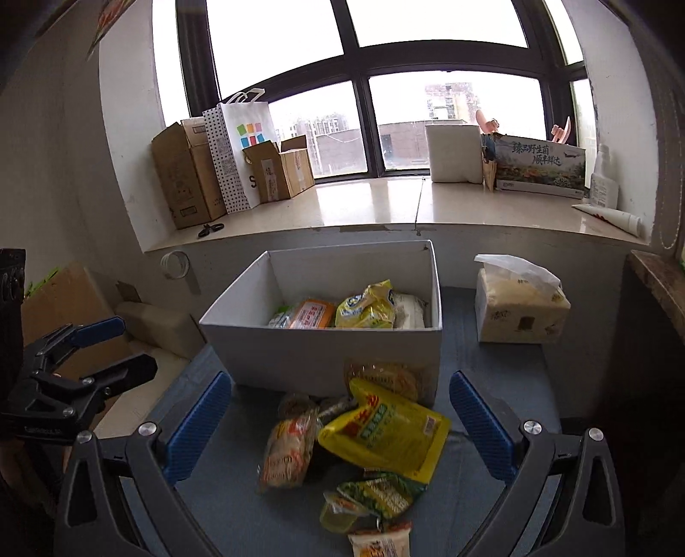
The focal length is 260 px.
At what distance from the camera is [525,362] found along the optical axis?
0.290m

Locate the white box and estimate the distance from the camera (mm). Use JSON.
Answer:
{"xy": [325, 355], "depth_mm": 271}

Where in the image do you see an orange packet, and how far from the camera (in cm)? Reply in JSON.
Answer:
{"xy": [312, 315], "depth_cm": 42.0}

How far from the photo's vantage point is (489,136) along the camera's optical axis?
1.748 ft

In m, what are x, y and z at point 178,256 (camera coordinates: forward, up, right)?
(0.661, 0.119, -0.462)

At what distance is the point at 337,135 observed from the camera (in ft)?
2.921

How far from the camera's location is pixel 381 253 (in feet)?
1.346

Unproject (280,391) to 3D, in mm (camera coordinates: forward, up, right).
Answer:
(341, -130, -79)

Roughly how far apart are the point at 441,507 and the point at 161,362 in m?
1.024

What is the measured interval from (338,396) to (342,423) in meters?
0.092

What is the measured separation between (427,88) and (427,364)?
37.34 inches

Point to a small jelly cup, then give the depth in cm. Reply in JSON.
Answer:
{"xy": [340, 512], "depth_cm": 16.5}

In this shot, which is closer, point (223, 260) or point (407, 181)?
point (223, 260)

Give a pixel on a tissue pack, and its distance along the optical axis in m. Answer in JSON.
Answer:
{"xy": [519, 309], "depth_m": 0.288}

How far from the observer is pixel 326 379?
0.295 meters

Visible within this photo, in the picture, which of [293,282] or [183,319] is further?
[183,319]

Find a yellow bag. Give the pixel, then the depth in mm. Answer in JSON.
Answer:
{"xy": [366, 306], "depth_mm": 338}

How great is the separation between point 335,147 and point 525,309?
920 millimetres

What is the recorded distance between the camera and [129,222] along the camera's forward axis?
2.295 feet

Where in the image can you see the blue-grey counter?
[256,522]

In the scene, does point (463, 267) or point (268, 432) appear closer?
point (268, 432)

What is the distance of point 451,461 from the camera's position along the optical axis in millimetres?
215

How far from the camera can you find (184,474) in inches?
2.38
